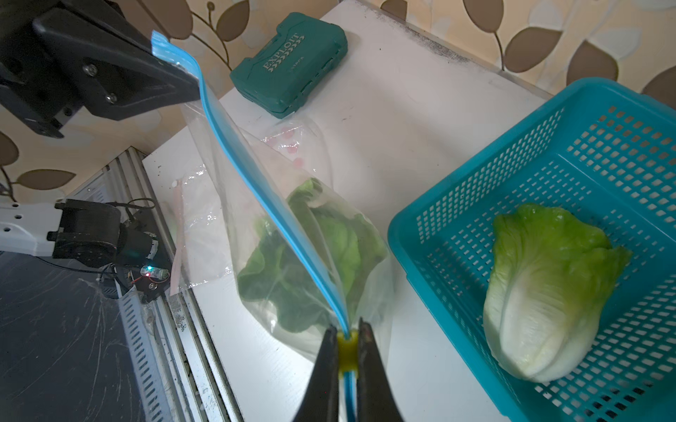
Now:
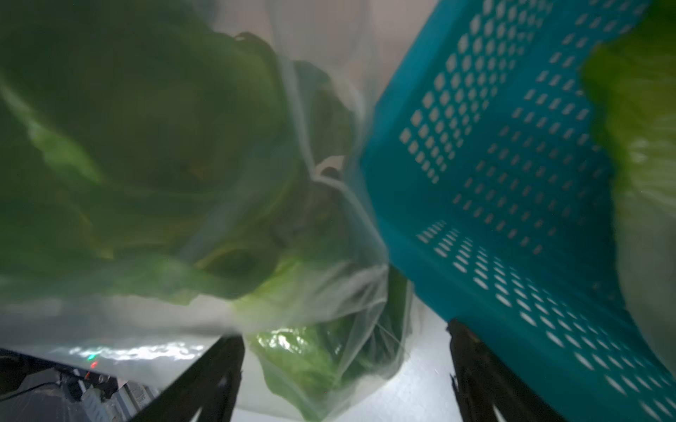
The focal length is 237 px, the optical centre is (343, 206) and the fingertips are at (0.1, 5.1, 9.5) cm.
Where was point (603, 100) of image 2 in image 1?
[497, 236]
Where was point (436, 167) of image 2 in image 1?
[424, 236]
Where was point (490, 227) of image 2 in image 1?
[437, 269]
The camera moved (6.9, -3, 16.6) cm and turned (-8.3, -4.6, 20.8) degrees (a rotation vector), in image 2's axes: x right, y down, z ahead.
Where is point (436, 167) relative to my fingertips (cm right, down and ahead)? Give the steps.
In image 1: (424, 236)
Lens distortion: small
Corrected for the turn = (424, 236) rotated by (8.3, 4.6, -20.8) degrees = (445, 167)
Shift in x = 445 - 436 = 9 px, too small to triangulate
Depth by eye ~ 17.9 cm
Right of the camera = (x - centre x) * depth / focal length = (436 - 343) * 17.9 / 237 = 7.0 cm
Down from the camera = (y - centre y) * depth / focal length = (167 - 206) * 17.9 / 237 = -2.9 cm
From the fingertips = (right, down, depth) - fingertips = (7.0, -2.9, 17.9) - (0.1, 5.1, 9.5) = (6.9, -8.0, 8.4) cm
Between the fingers? no
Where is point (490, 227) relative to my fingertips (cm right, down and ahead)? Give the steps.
In image 1: (437, 269)
Lens distortion: small, but non-square pixels can throw off triangulation
Depth by eye ~ 18.2 cm
Right of the camera = (x - centre x) * depth / focal length = (490 - 343) * 18.2 / 237 = 11.3 cm
Down from the camera = (y - centre y) * depth / focal length = (227 - 206) * 18.2 / 237 = 1.6 cm
From the fingertips = (right, down, depth) - fingertips = (11.3, 1.6, 18.2) - (0.1, 5.1, 9.5) = (11.2, -3.5, 8.7) cm
Between the fingers? no
